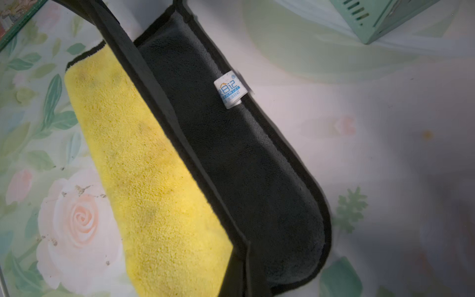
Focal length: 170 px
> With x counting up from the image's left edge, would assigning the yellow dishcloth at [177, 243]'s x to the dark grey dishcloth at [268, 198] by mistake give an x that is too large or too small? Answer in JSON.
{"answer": "too small"}
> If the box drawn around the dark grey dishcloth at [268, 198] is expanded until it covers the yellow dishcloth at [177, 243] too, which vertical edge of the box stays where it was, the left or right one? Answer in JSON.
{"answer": "right"}
